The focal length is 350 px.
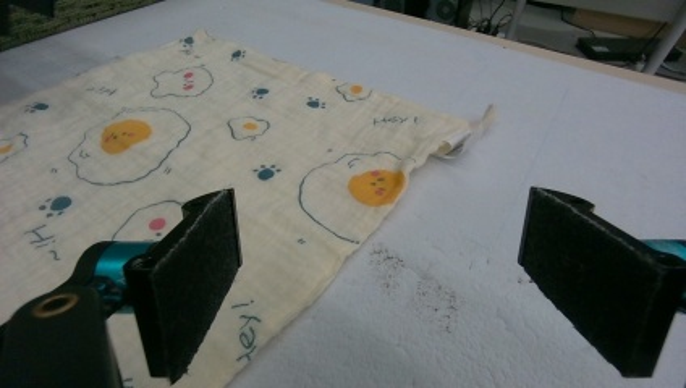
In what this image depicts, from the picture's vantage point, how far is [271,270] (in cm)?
17.2

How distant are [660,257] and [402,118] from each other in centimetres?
21.3

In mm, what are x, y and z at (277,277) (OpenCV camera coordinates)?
(-31, 40, 170)

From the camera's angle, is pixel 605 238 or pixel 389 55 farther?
pixel 389 55

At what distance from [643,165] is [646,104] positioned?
0.294 feet

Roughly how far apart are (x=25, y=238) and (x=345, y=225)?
0.170 meters

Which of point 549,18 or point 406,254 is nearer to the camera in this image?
point 406,254

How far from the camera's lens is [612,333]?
0.226 ft

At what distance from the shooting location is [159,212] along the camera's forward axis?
19.8 cm

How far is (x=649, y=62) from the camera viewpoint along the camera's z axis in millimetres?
1448

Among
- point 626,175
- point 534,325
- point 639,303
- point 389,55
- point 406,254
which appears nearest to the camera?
point 639,303

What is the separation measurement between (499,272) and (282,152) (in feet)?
0.489

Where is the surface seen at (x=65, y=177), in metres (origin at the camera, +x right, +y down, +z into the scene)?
(-0.174, -0.010, 0.219)

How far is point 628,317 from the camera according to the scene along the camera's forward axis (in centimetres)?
6.5

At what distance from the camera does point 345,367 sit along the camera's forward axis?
0.463 feet

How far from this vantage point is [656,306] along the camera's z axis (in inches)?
2.38

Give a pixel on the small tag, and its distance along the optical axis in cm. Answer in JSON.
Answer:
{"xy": [487, 115], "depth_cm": 26.6}

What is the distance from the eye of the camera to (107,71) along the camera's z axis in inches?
12.42
